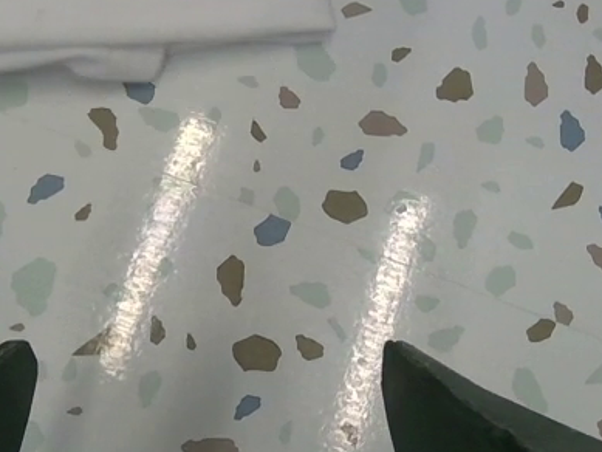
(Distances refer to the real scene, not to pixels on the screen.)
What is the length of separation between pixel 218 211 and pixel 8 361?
0.422ft

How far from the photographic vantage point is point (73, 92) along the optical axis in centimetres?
24.1

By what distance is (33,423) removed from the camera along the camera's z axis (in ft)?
0.687

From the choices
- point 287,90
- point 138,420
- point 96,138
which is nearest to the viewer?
point 138,420

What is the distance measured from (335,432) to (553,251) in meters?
0.124

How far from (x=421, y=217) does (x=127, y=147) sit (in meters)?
0.126

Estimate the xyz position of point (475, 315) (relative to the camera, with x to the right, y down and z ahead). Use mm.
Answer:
(72, 37, 257)

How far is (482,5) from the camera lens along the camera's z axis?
0.293 metres

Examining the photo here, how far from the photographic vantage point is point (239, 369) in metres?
0.231

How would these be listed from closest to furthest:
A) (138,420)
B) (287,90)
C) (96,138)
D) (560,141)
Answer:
(138,420)
(96,138)
(287,90)
(560,141)

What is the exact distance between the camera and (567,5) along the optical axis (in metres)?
0.303

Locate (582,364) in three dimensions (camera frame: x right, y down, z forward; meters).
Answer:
(0.118, 0.058, 0.262)

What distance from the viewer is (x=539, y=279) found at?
0.267 meters

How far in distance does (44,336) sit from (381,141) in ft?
0.524

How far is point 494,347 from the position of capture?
256 millimetres

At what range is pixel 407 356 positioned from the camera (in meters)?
0.131

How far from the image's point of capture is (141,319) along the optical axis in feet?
0.744

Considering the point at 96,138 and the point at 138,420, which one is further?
the point at 96,138

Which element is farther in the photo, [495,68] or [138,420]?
[495,68]

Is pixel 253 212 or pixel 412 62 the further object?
pixel 412 62

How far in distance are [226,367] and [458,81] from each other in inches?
6.42

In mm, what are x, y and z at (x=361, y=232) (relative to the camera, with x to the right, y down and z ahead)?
(24, 3, 254)

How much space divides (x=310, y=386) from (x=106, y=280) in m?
0.090
